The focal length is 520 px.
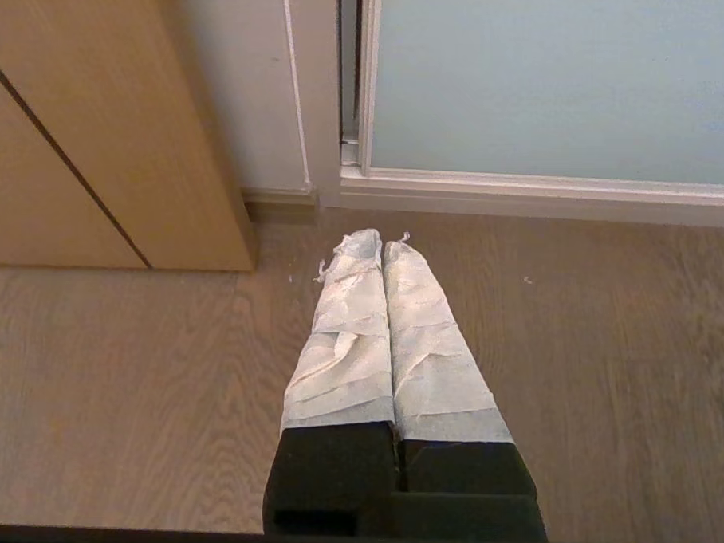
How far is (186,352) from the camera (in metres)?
0.656

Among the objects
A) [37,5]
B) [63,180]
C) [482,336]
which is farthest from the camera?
[482,336]

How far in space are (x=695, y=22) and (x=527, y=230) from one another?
0.329 meters

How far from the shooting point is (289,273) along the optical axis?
719mm

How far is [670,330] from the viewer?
730 millimetres

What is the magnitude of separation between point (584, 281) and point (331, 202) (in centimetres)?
37.5

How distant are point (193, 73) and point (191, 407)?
39.8 cm

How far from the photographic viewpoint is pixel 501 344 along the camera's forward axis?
704 millimetres

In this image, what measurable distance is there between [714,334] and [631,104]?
1.138 ft

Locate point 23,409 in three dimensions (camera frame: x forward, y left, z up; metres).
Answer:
(0.606, 0.415, -0.169)

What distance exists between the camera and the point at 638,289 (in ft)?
2.470

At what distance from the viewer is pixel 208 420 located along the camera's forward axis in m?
0.621

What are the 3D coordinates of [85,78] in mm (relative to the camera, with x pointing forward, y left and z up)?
(390, 215, 150)

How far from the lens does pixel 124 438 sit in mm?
601

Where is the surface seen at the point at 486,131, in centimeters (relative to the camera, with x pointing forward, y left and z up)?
(65.6, -15.3, 17.3)

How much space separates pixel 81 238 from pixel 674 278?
0.796 meters

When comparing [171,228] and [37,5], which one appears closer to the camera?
[37,5]

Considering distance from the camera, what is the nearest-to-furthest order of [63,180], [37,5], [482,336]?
[37,5]
[63,180]
[482,336]

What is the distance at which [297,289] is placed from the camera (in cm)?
71.0

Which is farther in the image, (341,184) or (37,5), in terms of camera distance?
(341,184)

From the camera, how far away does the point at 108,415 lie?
2.004 ft

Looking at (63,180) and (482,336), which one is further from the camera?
(482,336)

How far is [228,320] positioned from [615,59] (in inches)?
21.18
